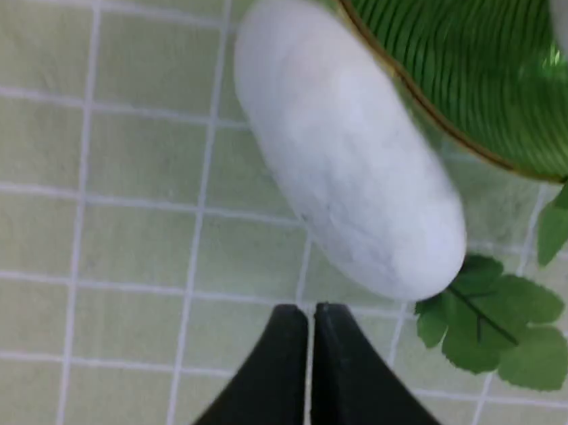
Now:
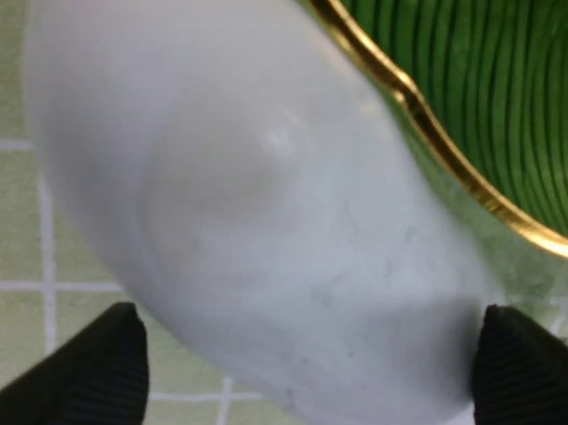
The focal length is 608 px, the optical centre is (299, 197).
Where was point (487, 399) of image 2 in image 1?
on the gripper
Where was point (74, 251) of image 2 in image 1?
[218, 186]
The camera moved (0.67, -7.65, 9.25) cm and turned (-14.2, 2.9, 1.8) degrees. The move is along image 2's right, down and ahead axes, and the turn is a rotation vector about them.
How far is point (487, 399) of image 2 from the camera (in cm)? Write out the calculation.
In image 1: it moves with the camera, so can't triangulate
Estimated depth ≈ 11.1 cm
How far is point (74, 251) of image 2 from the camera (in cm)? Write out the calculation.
In image 1: (218, 186)
Lens distortion: small
With the camera's turn undone = (218, 186) rotated by (14.2, -2.9, -1.8) degrees = (180, 34)
Shift in y = 34 - 251 = -217 px
Pixels from centre = 34 - 197 = -163 px
Depth = (focal length * move down - pixels from centre * move ahead) / shift = (608 * (-7.65) - (-163) * 9.25) / (-217) = (-4651.2 - (-1507.75)) / (-217) = -3143.45 / (-217) = 14.5 cm
